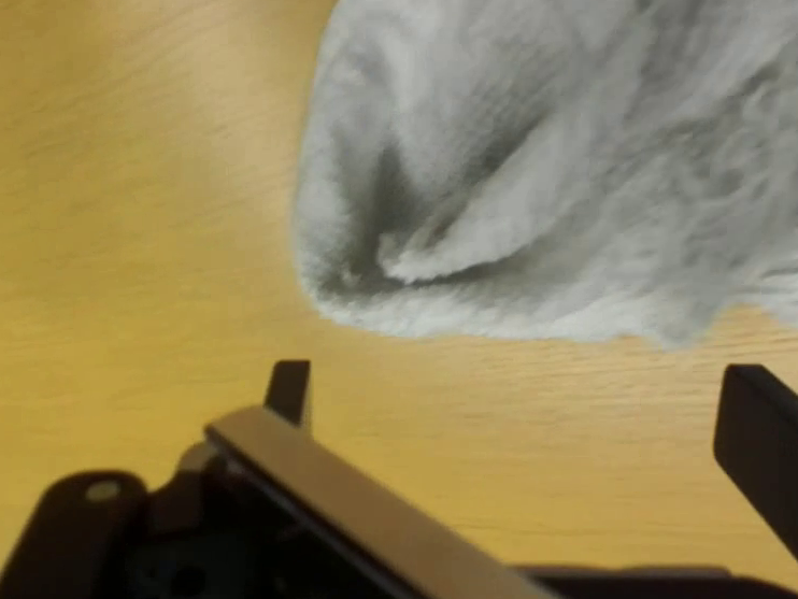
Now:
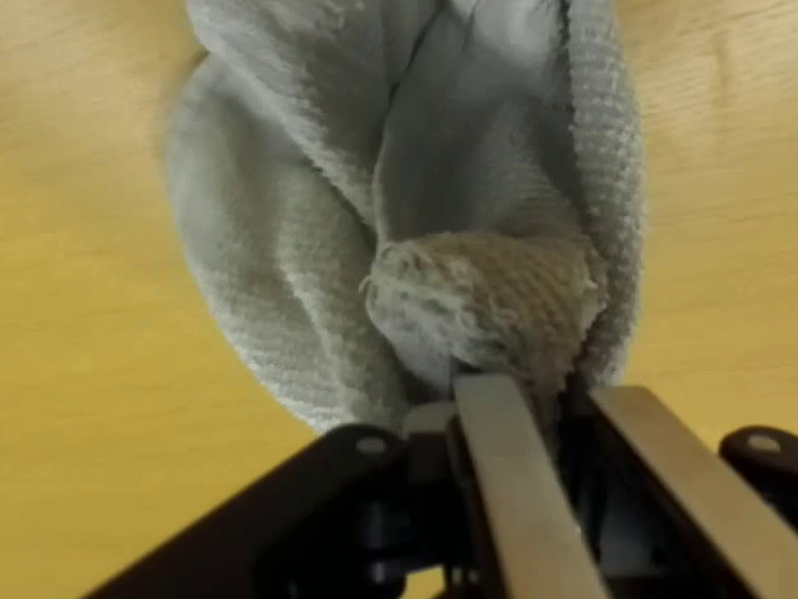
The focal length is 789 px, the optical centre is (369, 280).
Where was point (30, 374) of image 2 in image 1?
hidden
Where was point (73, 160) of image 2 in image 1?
[275, 307]
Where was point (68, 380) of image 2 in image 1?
hidden
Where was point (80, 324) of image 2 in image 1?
hidden
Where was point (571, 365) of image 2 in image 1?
on the gripper
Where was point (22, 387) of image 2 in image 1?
hidden
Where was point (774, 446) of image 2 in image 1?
on the gripper
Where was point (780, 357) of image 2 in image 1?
out of view
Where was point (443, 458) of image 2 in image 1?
on the gripper
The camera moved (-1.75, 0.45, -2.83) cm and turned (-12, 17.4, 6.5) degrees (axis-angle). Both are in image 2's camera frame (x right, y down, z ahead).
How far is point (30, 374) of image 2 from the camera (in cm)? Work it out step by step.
Same point in image 1: hidden, so can't triangulate
Depth by eye ~ 47.6 cm
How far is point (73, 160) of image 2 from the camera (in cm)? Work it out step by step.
Same point in image 1: (275, 307)
Lens distortion: small
With the camera's turn undone = (275, 307) rotated by (12, -17.4, -6.5) degrees = (5, 161)
Shift in x = 5 - 73 = -68 px
Pixels from centre = 5 - 369 = -364 px
Depth = (focal length * move right - pixels from centre * move ahead) / shift = (789 * (-1.75) - (-364) * (-2.83)) / (-68) = (-1380.75 - 1030.12) / (-68) = -2410.87 / (-68) = 35.5 cm
